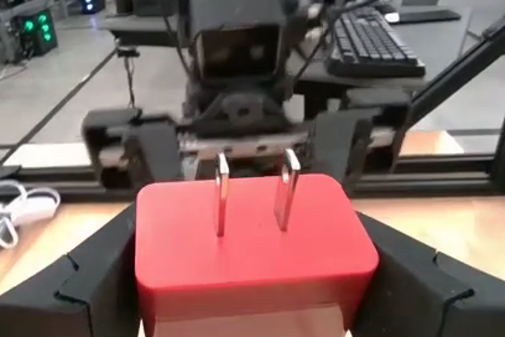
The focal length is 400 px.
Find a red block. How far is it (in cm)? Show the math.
Pixel: (250, 293)
Endpoints: (135, 270), (374, 270)
Apparent size = 374 - 135 = 239 px
Actual size ≈ 4.5 cm
Distance from the camera = focal length · actual size / apparent size = 400 · 4.5 / 239 = 7.5 cm
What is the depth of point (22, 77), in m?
3.94
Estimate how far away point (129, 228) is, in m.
0.09
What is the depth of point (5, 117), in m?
3.09
